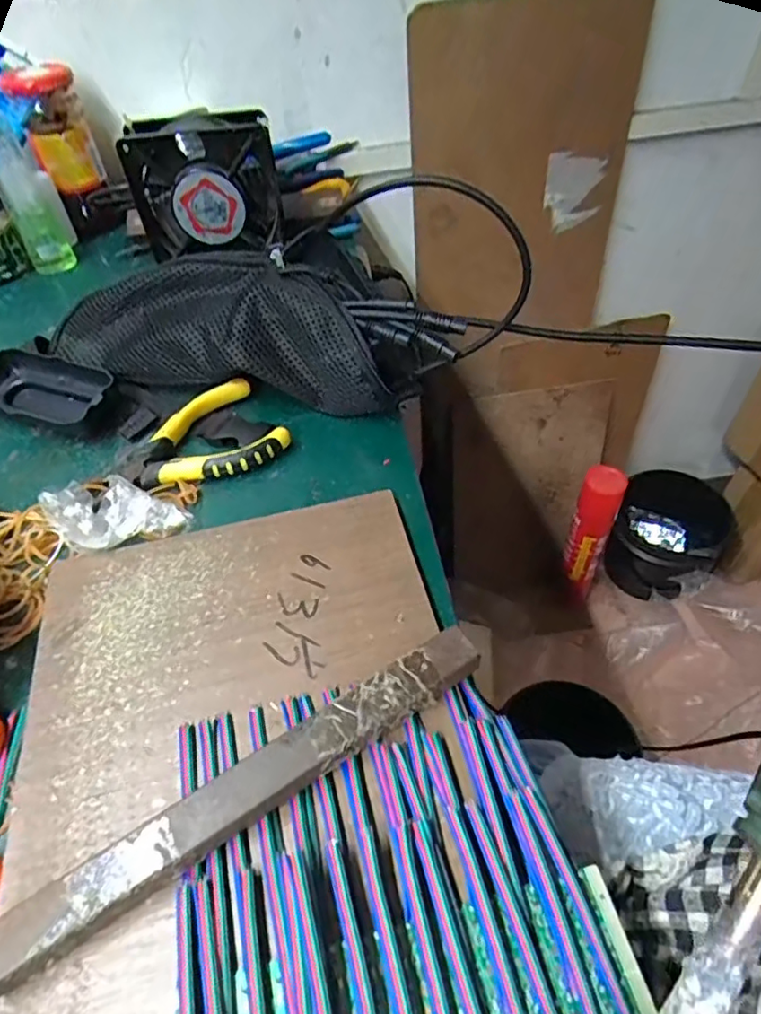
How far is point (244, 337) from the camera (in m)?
0.388
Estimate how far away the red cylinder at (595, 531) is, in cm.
99.8
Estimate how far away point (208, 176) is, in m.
0.482
